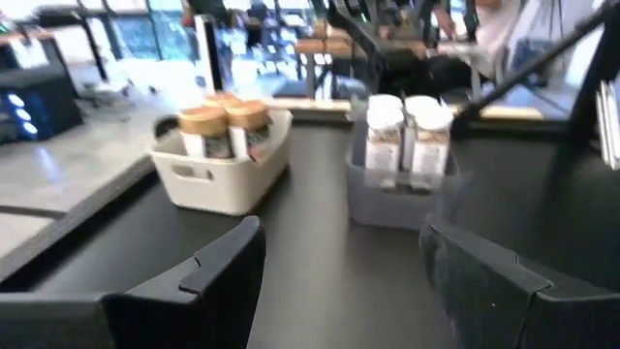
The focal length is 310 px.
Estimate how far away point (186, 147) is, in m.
0.423
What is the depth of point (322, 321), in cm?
27.7
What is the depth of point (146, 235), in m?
0.382
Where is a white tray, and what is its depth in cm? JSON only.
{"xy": [225, 193], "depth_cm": 39.1}
